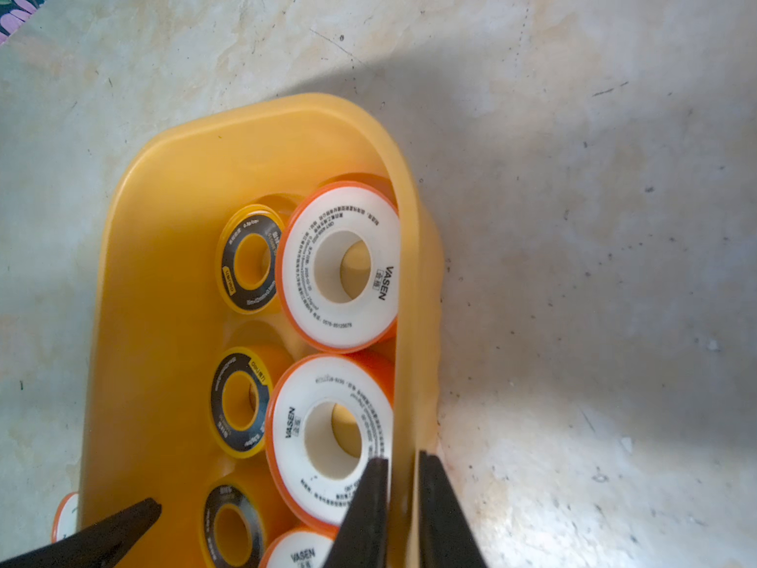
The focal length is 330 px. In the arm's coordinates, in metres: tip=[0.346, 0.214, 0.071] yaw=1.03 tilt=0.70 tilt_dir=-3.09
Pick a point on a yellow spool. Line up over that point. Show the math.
Yellow spool: at (250, 368)
Going straight down, the gripper lands at: (450, 420)
Gap right in the image ≈ -0.097 m
Gap up in the image ≈ 0.018 m
Image right, in the arm's axes = (cos(yaw), sin(yaw)) = (cos(1.03), sin(1.03)) = (0.515, 0.857)
Image up, in the arm's axes = (-sin(yaw), cos(yaw)) = (-0.857, 0.515)
Move = gap right × image right + gap up × image up = -0.097 × (0.515, 0.857) + 0.018 × (-0.857, 0.515) = (-0.065, -0.074) m
New position = tip + move = (0.346, 0.214) + (-0.065, -0.074) = (0.281, 0.140) m
Length of the move = √((-0.065)² + (-0.074)²) = 0.098 m
Already lined up (within 0.02 m)? 0.098 ≥ 0.02, so no
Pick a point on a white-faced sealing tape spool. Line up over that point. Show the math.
White-faced sealing tape spool: at (293, 560)
Going straight down, the gripper lands at: (450, 420)
Gap right in the image ≈ -0.063 m
Gap up in the image ≈ -0.056 m
Image right, in the arm's axes = (cos(yaw), sin(yaw)) = (cos(1.03), sin(1.03)) = (0.515, 0.857)
Image up, in the arm's axes = (-sin(yaw), cos(yaw)) = (-0.857, 0.515)
Move = gap right × image right + gap up × image up = -0.063 × (0.515, 0.857) + (-0.056) × (-0.857, 0.515) = (0.016, -0.083) m
New position = tip + move = (0.346, 0.214) + (0.016, -0.083) = (0.362, 0.131) m
Length of the move = √(0.016² + (-0.083)²) = 0.085 m
Already lined up (within 0.02 m)? 0.085 ≥ 0.02, so no
